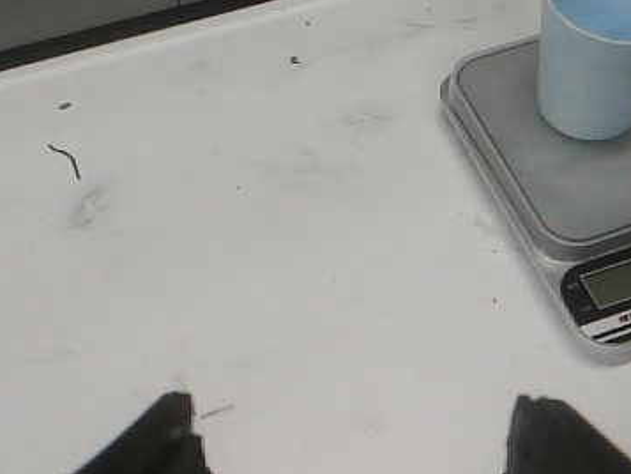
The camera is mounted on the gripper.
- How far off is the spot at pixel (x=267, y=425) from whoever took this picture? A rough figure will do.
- 0.42 m
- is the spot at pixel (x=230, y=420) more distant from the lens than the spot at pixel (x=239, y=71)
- no
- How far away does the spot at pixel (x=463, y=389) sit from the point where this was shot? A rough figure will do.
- 0.43 m
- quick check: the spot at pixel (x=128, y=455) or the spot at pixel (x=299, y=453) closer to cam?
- the spot at pixel (x=128, y=455)
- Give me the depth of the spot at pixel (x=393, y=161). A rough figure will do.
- 0.52 m
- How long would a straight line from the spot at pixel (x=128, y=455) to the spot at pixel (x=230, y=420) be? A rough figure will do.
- 0.34 m
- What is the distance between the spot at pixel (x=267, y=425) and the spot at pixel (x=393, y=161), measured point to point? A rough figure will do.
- 0.18 m
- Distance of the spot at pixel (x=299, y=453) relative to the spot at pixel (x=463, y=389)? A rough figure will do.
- 0.09 m
